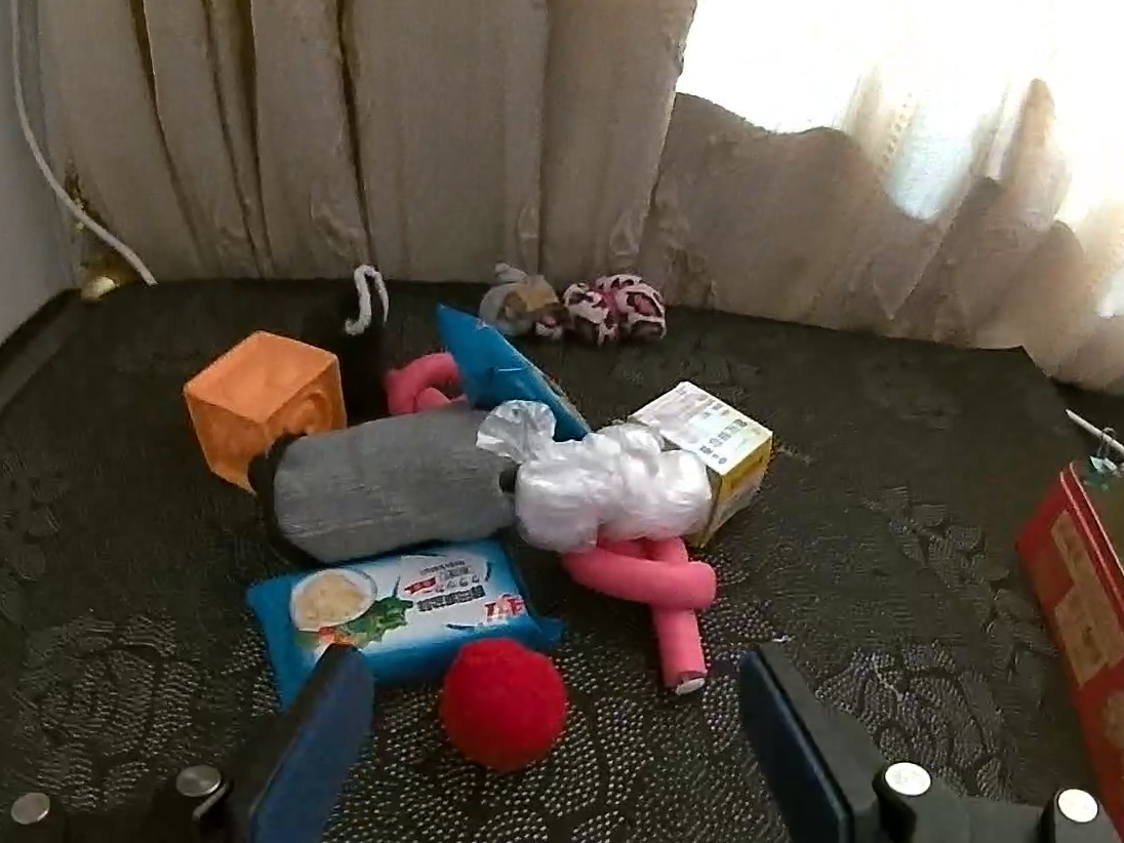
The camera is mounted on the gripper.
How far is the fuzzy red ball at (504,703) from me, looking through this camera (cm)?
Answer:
It's about 18 cm away.
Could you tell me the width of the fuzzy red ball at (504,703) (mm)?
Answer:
Roughly 40 mm.
